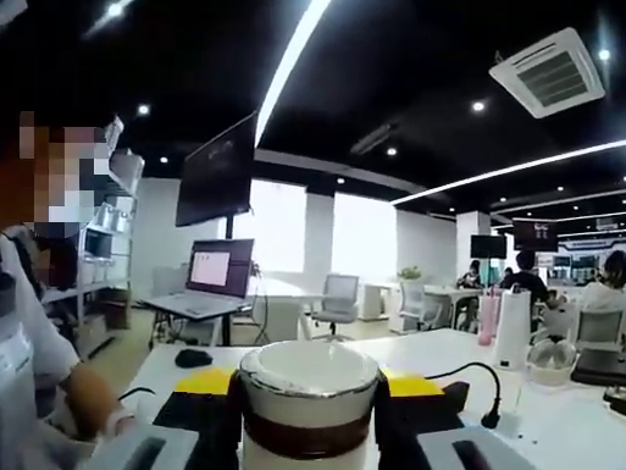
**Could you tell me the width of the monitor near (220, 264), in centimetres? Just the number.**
20.9

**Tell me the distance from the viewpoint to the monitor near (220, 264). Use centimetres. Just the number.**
95.5

